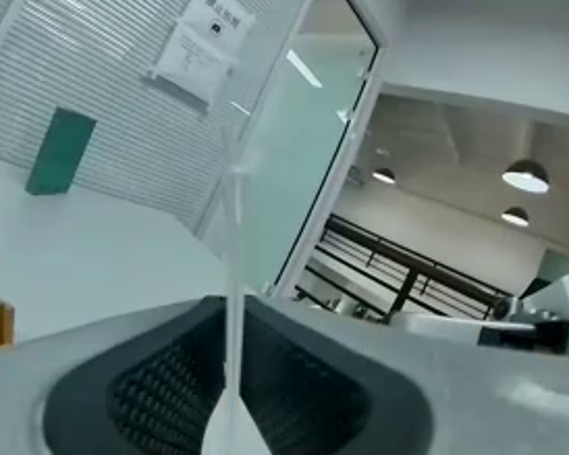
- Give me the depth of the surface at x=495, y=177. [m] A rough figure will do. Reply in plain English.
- I'd say 5.1 m.
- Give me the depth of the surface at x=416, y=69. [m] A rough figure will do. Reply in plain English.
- I'd say 2.1 m.
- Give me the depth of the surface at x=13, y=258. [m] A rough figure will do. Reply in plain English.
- I'd say 0.5 m.
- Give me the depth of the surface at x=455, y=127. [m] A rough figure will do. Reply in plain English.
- I'd say 4.7 m.
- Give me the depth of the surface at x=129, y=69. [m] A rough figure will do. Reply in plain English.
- I'd say 0.9 m.
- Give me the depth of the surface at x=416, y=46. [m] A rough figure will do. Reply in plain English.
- I'd say 2.1 m.
